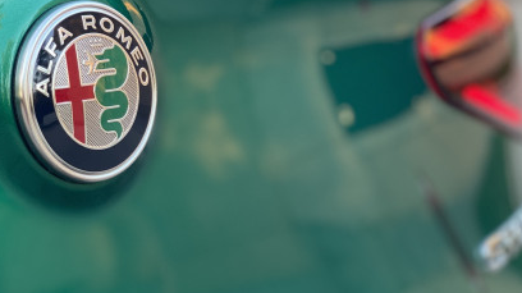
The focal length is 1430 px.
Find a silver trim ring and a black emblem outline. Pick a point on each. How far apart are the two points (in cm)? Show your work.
Silver trim ring: pixel (28, 92), depth ≈ 57.2 cm
Black emblem outline: pixel (44, 106), depth ≈ 57.4 cm
Offset across the image ≈ 0.8 cm
Depth offset = 57.4 - 57.2 = 0.2 cm
Total distance = √(offset across the image² + depth offset²) = √(0.8² + 0.2²) = 0.8 cm
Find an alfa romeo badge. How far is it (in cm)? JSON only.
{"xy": [85, 91], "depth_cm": 58.0}
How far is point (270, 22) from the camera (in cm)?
69.8
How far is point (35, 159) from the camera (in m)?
0.582
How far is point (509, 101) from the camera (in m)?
0.866
